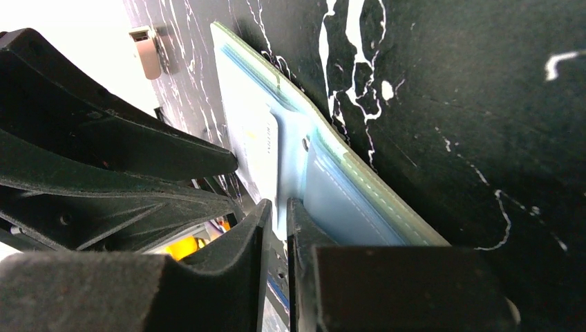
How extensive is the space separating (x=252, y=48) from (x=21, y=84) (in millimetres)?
110

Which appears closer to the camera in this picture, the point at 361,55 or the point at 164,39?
the point at 361,55

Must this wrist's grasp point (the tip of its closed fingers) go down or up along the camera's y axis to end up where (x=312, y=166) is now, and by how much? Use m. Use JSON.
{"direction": "up", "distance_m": 0.019}

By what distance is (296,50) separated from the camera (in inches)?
4.11

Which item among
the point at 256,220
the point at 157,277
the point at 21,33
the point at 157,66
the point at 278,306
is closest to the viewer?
the point at 157,277

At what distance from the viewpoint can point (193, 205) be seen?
15.9 cm

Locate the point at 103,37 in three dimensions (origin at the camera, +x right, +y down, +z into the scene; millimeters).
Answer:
(-341, -236, 530)

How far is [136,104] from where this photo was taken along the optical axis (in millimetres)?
611

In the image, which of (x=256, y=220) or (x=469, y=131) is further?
(x=256, y=220)

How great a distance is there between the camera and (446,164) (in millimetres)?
69

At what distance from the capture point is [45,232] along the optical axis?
0.134 m

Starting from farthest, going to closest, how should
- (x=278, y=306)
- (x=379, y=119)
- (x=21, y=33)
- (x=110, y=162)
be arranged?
(x=278, y=306) > (x=110, y=162) > (x=21, y=33) > (x=379, y=119)

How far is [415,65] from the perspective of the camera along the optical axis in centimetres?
6.6

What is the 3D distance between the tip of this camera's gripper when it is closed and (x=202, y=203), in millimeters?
42

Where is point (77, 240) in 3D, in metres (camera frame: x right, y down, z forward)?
(-0.108, 0.036, 0.148)

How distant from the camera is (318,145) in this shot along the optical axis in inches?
4.03

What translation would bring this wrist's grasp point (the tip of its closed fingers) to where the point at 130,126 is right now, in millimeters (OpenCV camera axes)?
(-80, -41, 11)

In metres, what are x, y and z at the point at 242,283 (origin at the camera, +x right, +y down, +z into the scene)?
(-0.014, 0.032, 0.084)

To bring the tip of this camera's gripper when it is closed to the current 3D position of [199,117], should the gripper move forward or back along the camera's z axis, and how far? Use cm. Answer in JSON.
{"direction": "forward", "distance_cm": 14.6}

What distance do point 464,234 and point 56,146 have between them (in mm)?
184

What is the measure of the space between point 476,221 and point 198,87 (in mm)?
232

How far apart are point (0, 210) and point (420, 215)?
156mm

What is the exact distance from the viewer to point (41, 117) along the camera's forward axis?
147 mm

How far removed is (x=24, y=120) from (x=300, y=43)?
13.5cm

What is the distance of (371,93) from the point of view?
81mm

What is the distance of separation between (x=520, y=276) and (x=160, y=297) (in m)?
0.070
